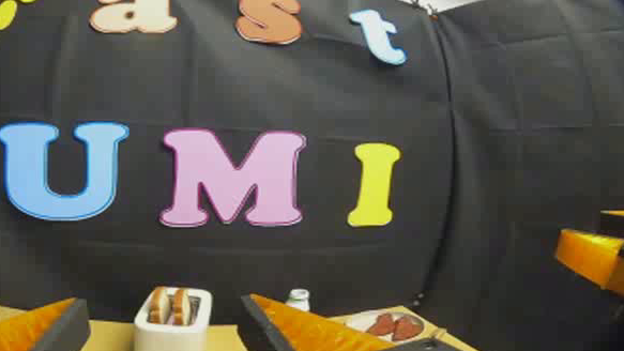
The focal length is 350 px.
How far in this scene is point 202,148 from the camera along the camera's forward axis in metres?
0.812

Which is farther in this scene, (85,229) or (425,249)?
(425,249)

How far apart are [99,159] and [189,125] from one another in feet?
0.818

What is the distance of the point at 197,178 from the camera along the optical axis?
80.7 cm

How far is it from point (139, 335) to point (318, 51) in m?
0.931

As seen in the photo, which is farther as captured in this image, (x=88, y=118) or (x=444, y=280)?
(x=444, y=280)

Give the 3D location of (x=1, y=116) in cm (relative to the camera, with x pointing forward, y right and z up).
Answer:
(56.7, -74.4, 17.5)

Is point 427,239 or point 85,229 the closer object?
point 85,229

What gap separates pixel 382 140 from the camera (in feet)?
3.374

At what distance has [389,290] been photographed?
1014 mm

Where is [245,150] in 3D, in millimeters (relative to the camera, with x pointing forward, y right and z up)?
(863, -170, 73)

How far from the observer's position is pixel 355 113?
99.6cm

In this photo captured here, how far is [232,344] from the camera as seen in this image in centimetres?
71.8

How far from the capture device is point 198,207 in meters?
0.810

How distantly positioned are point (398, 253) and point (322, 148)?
438 millimetres

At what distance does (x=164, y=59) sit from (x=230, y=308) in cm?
78.0

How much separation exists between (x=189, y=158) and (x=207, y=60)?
302mm

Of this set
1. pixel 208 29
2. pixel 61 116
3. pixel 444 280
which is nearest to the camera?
pixel 61 116

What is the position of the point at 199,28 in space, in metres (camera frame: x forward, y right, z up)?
(0.810, -0.271, 0.455)

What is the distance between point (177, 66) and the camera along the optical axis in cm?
78.2

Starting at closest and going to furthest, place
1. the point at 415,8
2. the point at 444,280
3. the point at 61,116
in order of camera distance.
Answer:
the point at 61,116
the point at 444,280
the point at 415,8

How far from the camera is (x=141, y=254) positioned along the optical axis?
749 millimetres

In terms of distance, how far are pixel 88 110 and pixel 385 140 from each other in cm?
84.4
